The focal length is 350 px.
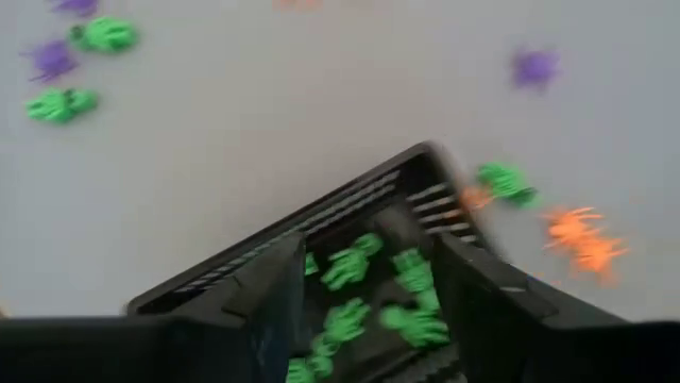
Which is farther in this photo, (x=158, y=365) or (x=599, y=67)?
(x=599, y=67)

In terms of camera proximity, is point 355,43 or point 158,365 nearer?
point 158,365

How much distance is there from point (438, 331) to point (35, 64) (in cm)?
29.2

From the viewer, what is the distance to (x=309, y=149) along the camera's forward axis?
20.8 cm

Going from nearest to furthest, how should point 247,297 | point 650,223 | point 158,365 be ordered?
1. point 158,365
2. point 247,297
3. point 650,223

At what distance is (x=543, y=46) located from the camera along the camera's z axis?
209mm

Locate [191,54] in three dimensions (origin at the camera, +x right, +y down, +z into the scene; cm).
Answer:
(-9.1, -8.4, 21.4)

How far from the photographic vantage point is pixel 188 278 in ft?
0.483

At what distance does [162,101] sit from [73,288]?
0.124m

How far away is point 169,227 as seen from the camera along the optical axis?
206mm

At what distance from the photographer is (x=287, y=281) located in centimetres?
7.9

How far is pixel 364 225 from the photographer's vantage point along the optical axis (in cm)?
19.4

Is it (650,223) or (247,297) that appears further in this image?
(650,223)

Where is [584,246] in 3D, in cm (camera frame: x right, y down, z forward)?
(14.3, 3.2, 19.8)

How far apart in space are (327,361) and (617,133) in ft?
0.705

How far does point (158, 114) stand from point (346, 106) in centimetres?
11.6

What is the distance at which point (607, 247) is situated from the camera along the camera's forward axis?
0.198 meters

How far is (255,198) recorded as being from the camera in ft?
0.677

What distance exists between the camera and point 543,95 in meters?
0.207

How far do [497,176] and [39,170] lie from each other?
277mm

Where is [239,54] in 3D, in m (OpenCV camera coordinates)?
(-0.061, -0.084, 0.214)

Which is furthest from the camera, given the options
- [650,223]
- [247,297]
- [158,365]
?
[650,223]

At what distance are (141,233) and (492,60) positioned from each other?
0.237 metres
